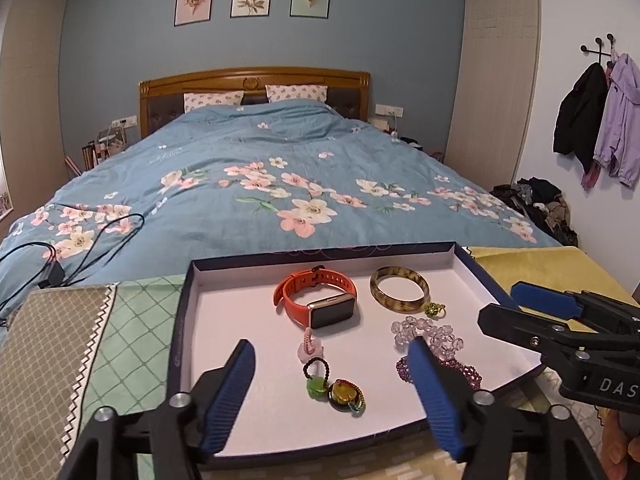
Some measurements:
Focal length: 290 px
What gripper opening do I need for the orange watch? 6.8 cm.
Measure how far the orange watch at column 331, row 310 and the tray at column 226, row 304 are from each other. 9.9 cm.
